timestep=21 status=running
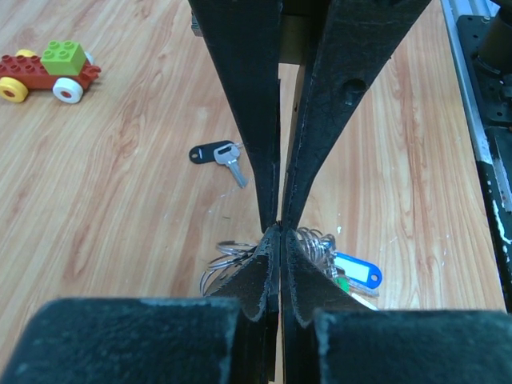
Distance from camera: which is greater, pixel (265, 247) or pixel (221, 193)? pixel (221, 193)
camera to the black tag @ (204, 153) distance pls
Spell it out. thirty-six centimetres
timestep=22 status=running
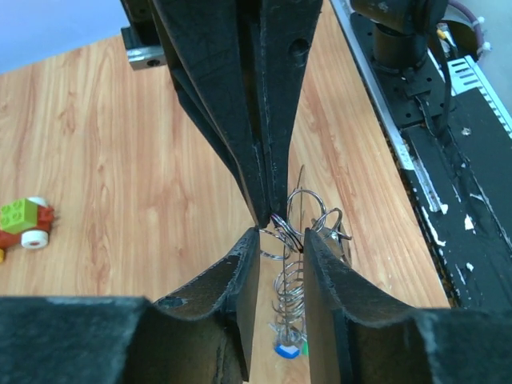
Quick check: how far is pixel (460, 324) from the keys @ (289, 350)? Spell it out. thirty-three centimetres
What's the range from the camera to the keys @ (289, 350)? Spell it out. thirty-three centimetres
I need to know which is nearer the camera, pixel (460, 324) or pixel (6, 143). pixel (460, 324)
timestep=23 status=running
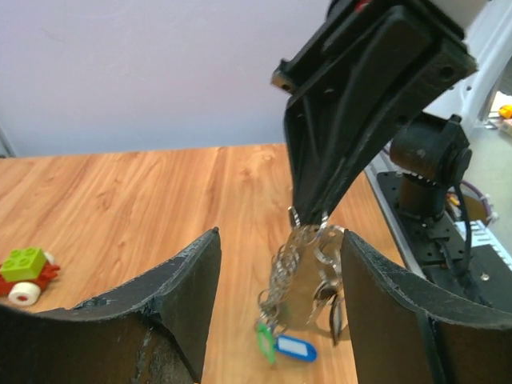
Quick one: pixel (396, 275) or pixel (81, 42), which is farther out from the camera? pixel (81, 42)
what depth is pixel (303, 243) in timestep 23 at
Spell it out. nineteen centimetres
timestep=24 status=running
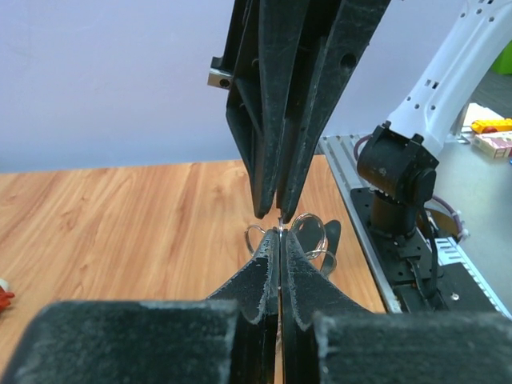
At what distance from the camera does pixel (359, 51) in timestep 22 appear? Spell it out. forty-five centimetres
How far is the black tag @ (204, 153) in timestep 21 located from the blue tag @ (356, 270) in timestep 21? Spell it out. nineteen centimetres
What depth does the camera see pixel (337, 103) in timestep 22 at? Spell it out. forty-three centimetres
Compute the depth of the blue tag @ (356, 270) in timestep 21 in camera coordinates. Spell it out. twenty-eight centimetres
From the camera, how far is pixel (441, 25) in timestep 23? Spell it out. sixteen centimetres
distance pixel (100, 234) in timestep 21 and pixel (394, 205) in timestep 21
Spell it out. twenty-seven centimetres
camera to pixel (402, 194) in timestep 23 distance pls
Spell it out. forty-seven centimetres
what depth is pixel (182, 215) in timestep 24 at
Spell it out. fifty-five centimetres
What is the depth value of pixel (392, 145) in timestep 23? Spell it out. forty-two centimetres
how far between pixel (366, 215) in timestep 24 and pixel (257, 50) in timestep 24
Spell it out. thirty-nine centimetres
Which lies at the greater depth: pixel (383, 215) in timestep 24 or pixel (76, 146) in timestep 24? pixel (76, 146) in timestep 24
